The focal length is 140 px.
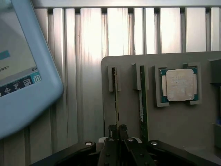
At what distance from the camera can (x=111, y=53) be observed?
20.2 cm

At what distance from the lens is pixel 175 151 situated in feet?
0.288

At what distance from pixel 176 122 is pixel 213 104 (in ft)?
0.197

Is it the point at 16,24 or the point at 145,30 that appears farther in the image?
the point at 145,30

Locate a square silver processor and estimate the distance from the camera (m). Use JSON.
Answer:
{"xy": [179, 84], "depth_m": 0.184}

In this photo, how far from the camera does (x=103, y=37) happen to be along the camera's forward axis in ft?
0.671

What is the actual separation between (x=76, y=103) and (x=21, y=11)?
13.7 centimetres

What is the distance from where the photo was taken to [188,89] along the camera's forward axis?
0.185 metres

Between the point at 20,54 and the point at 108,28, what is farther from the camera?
the point at 108,28

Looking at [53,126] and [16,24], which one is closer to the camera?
[16,24]

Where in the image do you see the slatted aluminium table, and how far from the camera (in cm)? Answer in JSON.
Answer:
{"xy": [90, 41], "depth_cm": 20.2}

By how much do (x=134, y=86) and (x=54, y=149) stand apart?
0.498 ft

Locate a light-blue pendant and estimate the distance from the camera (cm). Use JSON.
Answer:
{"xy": [20, 86], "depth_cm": 16.3}

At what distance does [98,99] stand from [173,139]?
0.126m

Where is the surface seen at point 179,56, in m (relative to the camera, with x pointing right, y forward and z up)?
(0.103, 0.199, 0.041)

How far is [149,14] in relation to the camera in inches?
8.05

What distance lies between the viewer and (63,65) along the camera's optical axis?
20.1 cm

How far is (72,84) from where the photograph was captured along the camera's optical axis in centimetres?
20.1

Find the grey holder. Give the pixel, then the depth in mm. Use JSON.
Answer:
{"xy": [127, 104], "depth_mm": 196}

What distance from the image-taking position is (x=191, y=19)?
206 millimetres

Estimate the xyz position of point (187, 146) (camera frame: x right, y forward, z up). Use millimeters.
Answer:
(114, 199, -92)

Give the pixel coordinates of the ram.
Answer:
[116, 100]
